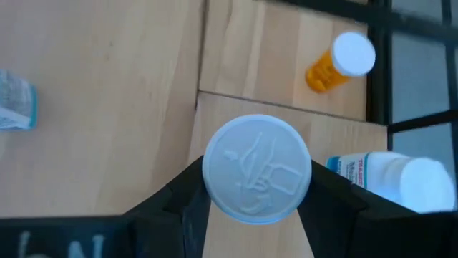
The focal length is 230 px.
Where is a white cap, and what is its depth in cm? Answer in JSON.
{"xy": [256, 165], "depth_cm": 7.9}
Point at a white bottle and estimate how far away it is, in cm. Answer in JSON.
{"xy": [411, 180], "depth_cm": 13.2}
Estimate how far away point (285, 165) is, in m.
0.08
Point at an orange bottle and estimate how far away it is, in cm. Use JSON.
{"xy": [346, 61], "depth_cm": 22.3}
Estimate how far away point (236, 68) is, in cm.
27.0
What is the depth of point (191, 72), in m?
0.26
